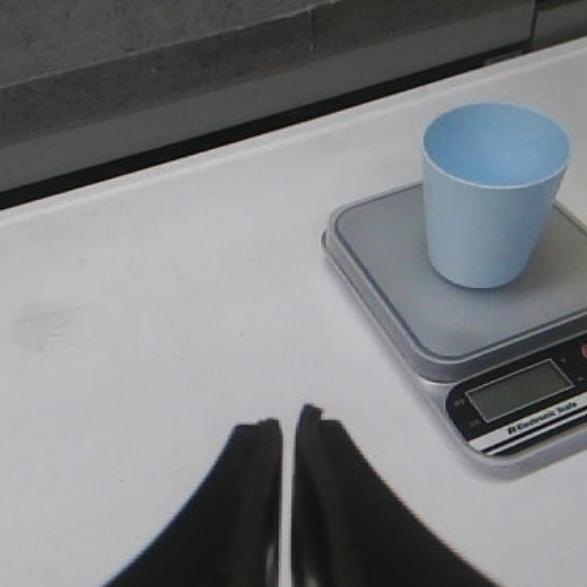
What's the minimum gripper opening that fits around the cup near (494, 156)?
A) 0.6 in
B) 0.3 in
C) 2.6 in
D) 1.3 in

C) 2.6 in

